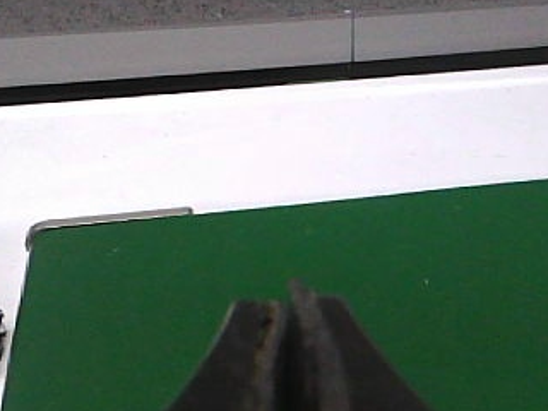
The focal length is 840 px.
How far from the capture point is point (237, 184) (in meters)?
0.520

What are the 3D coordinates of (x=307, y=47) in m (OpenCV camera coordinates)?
(0.023, -0.110, 0.576)

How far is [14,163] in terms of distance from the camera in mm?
544

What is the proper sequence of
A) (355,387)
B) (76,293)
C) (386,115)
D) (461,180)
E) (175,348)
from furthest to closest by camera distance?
(386,115)
(461,180)
(76,293)
(175,348)
(355,387)

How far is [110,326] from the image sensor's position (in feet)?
1.192

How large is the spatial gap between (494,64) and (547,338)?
0.297 m

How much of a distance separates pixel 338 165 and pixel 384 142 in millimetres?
37

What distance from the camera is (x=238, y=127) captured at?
1.835ft

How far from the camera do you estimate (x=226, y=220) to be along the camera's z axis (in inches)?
15.86

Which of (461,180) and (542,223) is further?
(461,180)

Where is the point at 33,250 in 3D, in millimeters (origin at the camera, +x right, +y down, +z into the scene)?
(-113, 21, 397)

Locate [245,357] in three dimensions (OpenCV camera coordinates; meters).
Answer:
(-0.003, 0.018, 0.099)

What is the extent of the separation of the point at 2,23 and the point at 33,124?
7.0 centimetres

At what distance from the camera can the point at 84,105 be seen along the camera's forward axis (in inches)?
22.99

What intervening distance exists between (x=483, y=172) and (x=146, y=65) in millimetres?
240

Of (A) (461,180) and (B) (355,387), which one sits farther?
(A) (461,180)

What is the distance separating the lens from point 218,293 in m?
0.373

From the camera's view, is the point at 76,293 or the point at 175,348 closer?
the point at 175,348

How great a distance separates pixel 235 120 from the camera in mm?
564

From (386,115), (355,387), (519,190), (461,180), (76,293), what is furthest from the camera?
(386,115)

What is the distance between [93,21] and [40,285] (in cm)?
22.7

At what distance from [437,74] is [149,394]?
34.4cm

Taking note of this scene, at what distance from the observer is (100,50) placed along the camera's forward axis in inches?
22.35
